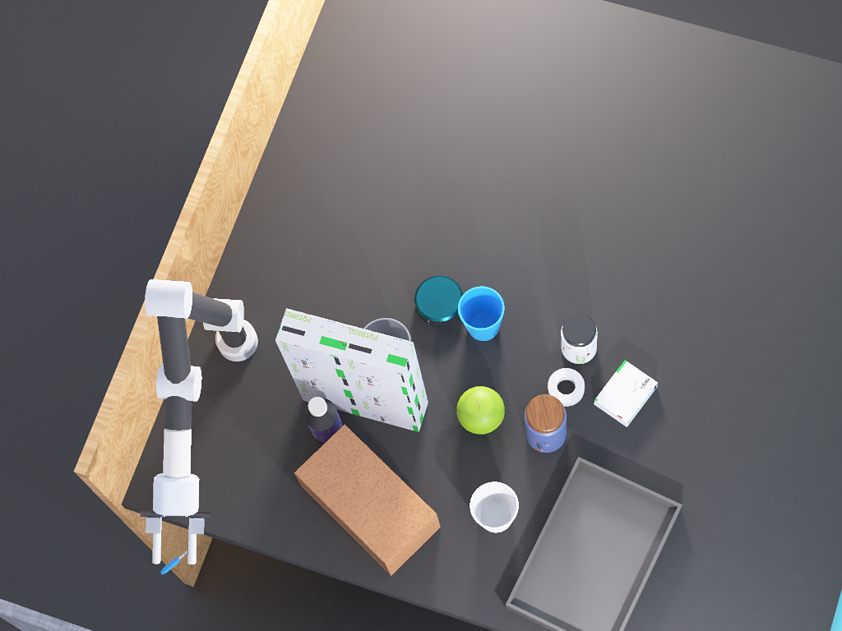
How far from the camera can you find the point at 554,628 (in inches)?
118.58

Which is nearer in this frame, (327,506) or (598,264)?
(327,506)

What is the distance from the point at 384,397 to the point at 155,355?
0.400 m

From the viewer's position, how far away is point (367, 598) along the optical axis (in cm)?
375.5

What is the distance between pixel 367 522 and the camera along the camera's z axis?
3025 millimetres

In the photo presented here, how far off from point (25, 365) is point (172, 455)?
1247mm

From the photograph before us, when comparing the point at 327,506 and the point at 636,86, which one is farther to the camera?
the point at 636,86

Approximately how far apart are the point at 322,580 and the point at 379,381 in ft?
3.101

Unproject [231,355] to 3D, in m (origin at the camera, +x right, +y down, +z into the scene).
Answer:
(-0.327, 0.069, 3.209)

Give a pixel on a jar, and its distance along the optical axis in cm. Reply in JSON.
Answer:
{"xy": [579, 338], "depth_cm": 309.9}

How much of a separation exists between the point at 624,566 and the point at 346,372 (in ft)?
1.862

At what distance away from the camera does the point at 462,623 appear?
12.217 feet

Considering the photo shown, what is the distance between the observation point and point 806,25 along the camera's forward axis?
410.7cm

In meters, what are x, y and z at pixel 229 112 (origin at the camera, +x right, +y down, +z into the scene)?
(-0.323, -0.342, 3.141)

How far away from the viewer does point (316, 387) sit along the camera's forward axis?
3095mm

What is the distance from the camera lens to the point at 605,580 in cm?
305.9

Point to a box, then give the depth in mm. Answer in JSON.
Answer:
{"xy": [367, 499], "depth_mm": 3038}

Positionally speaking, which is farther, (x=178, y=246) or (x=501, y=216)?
(x=501, y=216)

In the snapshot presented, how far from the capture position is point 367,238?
3298 mm
